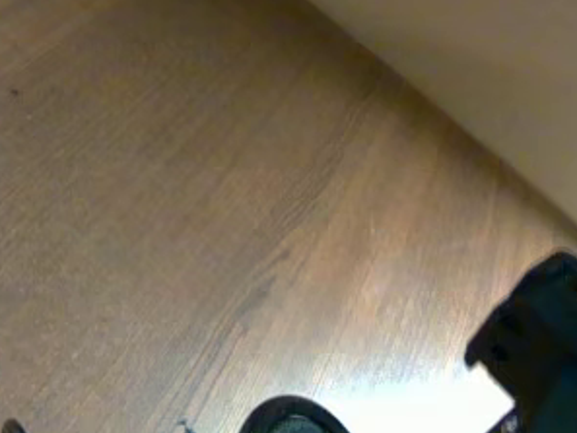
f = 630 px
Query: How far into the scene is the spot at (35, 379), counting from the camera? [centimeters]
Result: Roughly 38.8 cm
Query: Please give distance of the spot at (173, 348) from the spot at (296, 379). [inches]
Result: Roughly 4.1 in
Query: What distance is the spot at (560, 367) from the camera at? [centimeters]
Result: Roughly 16.9 cm
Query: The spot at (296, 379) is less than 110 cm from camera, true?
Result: Yes
